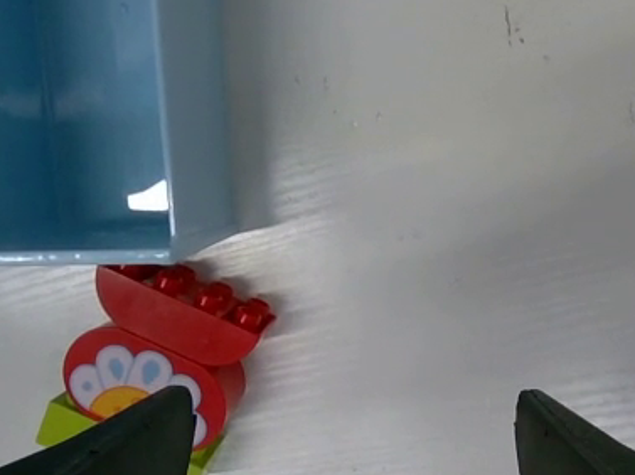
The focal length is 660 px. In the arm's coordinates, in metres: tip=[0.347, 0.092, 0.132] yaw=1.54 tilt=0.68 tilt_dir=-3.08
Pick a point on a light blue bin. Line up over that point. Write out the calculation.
Light blue bin: pixel (61, 53)
Where the gripper would land: (386, 308)
Gap right in the image: about -0.122 m
Gap up in the image: about 0.097 m
Image right, in the arm's axes = (cos(yaw), sin(yaw)) = (cos(1.54), sin(1.54)) = (0.031, 1.000)
Image up, in the arm's axes = (-sin(yaw), cos(yaw)) = (-1.000, 0.031)
Move = gap right * image right + gap up * image up = -0.122 * (0.031, 1.000) + 0.097 * (-1.000, 0.031) = (-0.101, -0.119) m
Goal = tip + move = (0.347, 0.092) + (-0.101, -0.119) = (0.246, -0.027) m
Length of the move = sqrt((-0.101)^2 + (-0.119)^2) = 0.156 m
Lined up before the move (within 0.02 m)? 0.156 >= 0.02, so no
